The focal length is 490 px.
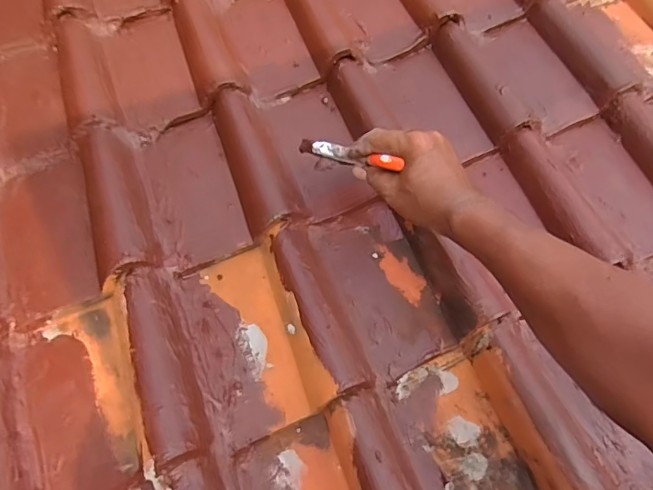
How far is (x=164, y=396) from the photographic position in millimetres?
536

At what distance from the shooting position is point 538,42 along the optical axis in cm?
78.3

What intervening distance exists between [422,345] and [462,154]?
290 mm

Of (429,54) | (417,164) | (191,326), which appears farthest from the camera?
(429,54)

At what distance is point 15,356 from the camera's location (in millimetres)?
597

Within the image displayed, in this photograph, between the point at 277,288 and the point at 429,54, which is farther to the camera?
the point at 429,54

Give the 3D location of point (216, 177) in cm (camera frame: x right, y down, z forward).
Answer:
(-15.1, -9.4, 69.5)

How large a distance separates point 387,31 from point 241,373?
573 mm

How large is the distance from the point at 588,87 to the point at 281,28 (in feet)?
1.637

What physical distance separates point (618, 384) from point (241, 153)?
54.0 cm

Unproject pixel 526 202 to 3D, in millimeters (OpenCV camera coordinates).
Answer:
(275, -59, 649)

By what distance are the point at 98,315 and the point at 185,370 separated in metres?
0.145

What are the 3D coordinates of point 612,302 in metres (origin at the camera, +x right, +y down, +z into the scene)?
(0.196, 0.040, 0.318)

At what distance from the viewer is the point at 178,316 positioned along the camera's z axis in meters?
0.617

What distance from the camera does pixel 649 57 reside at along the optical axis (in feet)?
2.481

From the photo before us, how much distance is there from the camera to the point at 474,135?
27.43 inches

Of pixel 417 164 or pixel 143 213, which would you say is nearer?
pixel 417 164

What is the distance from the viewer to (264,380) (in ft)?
1.892

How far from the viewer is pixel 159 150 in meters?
0.724

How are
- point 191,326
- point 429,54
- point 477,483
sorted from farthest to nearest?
point 429,54 → point 191,326 → point 477,483

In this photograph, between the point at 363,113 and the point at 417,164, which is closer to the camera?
the point at 417,164

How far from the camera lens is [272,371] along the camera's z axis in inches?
22.83

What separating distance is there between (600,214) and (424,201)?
12.45 inches
